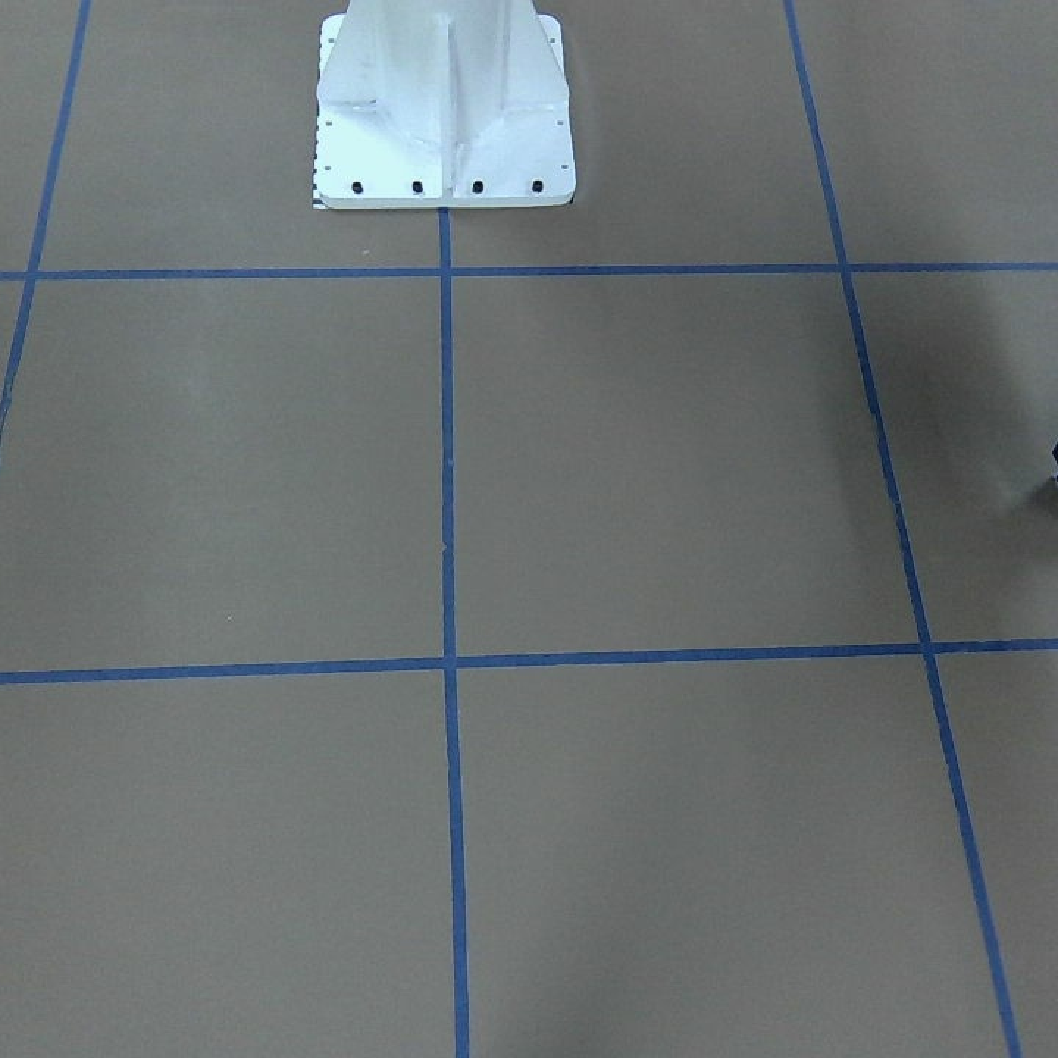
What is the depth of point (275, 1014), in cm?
72.4
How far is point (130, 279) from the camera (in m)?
0.974
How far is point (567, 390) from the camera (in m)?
0.953
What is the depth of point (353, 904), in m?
0.755
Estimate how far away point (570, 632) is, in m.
0.850
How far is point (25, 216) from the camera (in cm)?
100.5
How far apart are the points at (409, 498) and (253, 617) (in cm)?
16.8
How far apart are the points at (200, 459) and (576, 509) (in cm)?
33.6
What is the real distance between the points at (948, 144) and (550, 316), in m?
0.502
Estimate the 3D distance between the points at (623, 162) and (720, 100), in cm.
15.0
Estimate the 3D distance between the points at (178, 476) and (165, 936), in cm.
38.0
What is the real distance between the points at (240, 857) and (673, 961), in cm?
33.2
